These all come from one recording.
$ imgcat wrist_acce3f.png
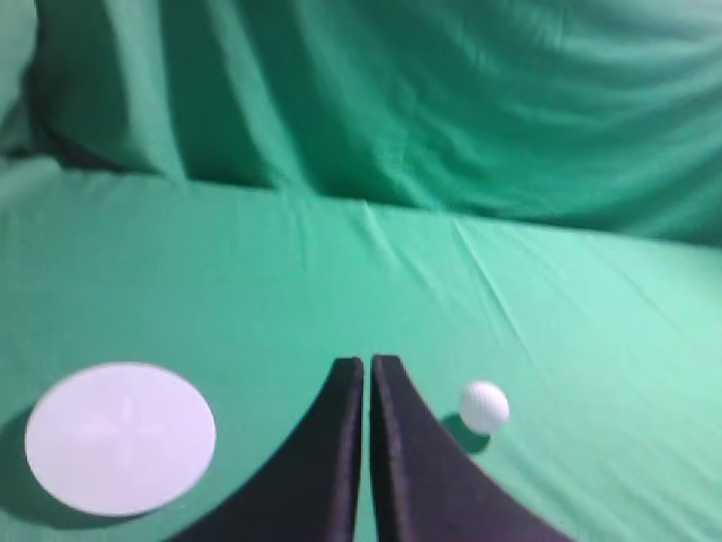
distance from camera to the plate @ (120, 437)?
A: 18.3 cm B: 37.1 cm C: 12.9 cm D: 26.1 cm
B
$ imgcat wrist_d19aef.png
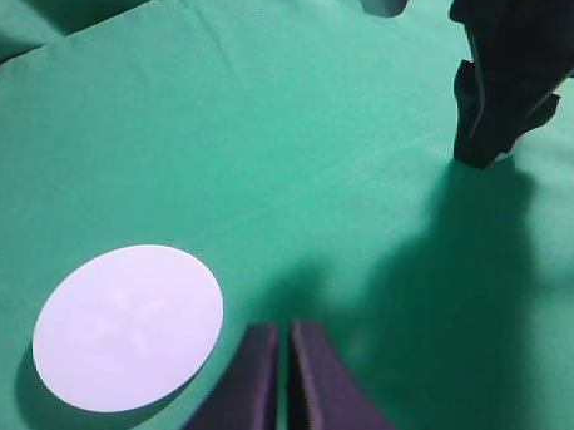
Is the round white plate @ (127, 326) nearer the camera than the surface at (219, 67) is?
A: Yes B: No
A
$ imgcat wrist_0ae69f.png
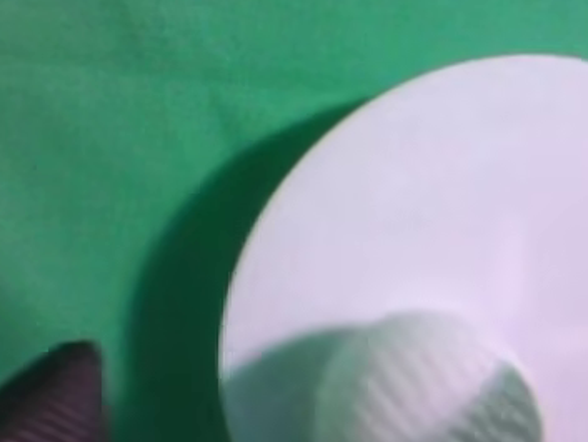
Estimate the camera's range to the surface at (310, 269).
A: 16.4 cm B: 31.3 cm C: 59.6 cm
A
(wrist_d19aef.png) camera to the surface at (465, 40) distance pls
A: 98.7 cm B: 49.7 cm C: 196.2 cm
B
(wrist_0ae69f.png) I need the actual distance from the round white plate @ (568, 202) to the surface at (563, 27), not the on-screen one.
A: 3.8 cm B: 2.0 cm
A
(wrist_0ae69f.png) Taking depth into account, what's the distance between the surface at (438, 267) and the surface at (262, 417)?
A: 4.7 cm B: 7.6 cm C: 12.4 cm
A
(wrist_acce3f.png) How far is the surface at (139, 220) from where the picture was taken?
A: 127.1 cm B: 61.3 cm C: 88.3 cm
B
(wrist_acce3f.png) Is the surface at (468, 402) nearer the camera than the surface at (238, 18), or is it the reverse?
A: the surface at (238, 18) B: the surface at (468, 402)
B
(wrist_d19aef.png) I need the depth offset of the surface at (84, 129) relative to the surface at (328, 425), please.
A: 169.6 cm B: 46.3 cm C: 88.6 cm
B
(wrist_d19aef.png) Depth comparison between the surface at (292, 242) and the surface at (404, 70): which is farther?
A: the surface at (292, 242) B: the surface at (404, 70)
B
